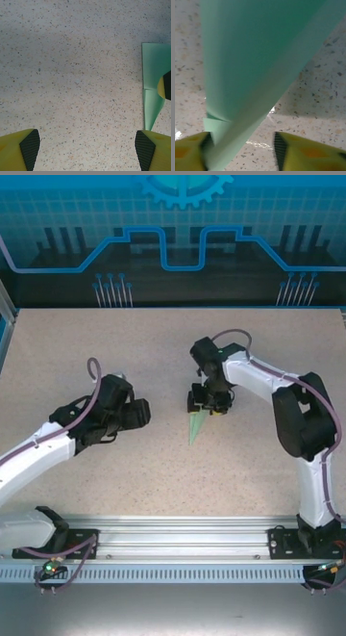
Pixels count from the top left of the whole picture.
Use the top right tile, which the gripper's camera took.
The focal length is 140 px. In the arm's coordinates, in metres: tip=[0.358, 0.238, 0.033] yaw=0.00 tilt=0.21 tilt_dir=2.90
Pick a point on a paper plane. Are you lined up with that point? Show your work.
Paper plane: at (247, 64)
Spot straight below the gripper: (248, 120)
Offset right in the image ≈ -0.001 m
Offset up in the image ≈ 0.046 m
Image right, in the arm's axes = (cos(yaw), sin(yaw)) = (cos(0.00), sin(0.00)) = (1.000, 0.000)
Image up, in the arm's axes = (-sin(yaw), cos(yaw)) = (0.000, 1.000)
Move = offset right × image right + offset up × image up = -0.001 × (1.000, 0.000) + 0.046 × (0.000, 1.000) = (-0.001, 0.046) m
Target = tip + move = (0.358, 0.238) + (-0.001, 0.046) = (0.357, 0.284) m
Length of the move = √((-0.001)² + 0.046²) = 0.046 m
Lined up (within 0.02 m)? 0.046 ≥ 0.02, so no
